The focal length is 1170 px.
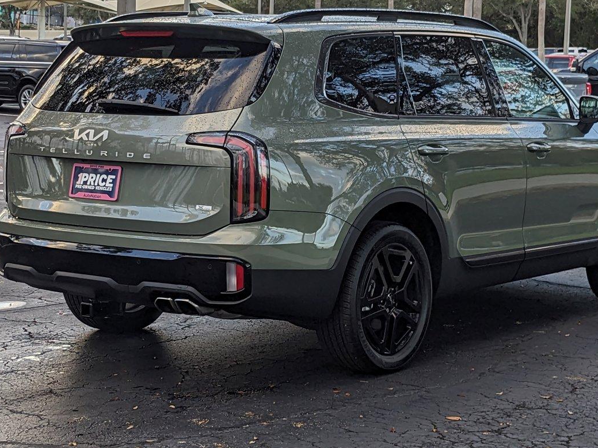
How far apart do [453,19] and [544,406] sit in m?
2.45

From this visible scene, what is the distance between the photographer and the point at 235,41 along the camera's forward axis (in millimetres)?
5629

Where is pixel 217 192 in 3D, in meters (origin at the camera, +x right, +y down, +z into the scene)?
(-0.38, -0.14, 5.37)

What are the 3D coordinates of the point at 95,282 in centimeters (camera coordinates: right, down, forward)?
(-97, 28, 560)

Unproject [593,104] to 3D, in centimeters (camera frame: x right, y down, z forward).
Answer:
(193, -78, 759)

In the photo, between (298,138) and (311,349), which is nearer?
(298,138)

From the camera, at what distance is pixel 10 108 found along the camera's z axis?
33.7 metres

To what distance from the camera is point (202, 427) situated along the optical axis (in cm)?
519

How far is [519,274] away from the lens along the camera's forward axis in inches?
278

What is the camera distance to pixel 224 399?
565cm

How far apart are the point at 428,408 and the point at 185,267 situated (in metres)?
1.33

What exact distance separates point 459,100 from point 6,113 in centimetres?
2612

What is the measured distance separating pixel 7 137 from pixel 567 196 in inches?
136

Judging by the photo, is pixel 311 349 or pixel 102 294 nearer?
pixel 102 294

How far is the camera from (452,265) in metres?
6.45

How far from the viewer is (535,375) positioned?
20.3ft

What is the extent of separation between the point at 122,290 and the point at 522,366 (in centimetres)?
227

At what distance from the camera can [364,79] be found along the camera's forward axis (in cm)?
610

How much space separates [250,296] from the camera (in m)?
5.40

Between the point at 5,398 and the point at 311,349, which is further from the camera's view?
the point at 311,349

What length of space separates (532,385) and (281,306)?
1.42 metres
